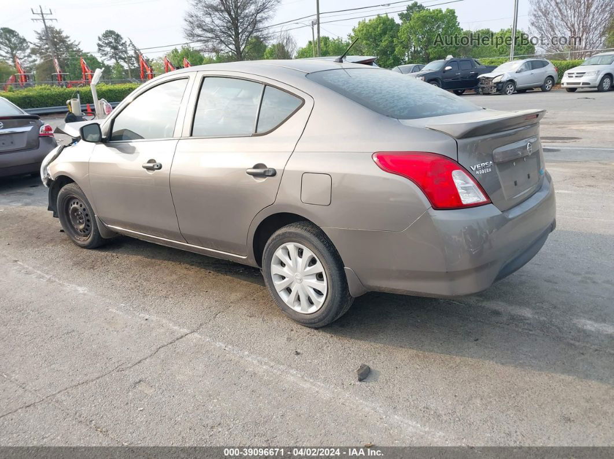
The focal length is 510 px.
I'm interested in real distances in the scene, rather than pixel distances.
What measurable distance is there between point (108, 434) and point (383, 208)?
1800mm

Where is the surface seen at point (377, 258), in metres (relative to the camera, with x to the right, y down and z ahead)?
(0.40, 0.17, 2.93)

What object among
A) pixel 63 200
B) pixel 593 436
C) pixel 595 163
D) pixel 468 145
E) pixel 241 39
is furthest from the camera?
pixel 241 39

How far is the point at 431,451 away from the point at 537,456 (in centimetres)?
44

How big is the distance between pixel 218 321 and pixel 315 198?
1.17 meters

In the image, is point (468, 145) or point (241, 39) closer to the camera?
point (468, 145)

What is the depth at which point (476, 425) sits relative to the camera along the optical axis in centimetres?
239

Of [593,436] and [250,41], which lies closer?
[593,436]

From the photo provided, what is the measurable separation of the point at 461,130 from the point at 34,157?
24.7 ft

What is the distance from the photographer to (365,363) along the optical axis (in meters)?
2.97

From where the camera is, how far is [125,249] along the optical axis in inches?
203

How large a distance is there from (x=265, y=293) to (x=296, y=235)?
916 mm

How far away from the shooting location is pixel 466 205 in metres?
2.73

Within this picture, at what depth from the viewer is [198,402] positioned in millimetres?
2670

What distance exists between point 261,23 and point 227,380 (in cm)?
5459

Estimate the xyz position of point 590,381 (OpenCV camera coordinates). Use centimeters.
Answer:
(148, 79, 267)

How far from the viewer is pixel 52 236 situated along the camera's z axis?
18.9 ft

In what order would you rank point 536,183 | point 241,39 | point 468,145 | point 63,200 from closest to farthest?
point 468,145, point 536,183, point 63,200, point 241,39

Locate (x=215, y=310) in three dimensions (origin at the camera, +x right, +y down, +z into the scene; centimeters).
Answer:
(-67, 59, 372)

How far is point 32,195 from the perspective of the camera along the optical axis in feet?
26.3

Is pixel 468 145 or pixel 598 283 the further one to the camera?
pixel 598 283

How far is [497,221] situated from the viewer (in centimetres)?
281

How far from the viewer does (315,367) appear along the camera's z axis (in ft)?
9.68
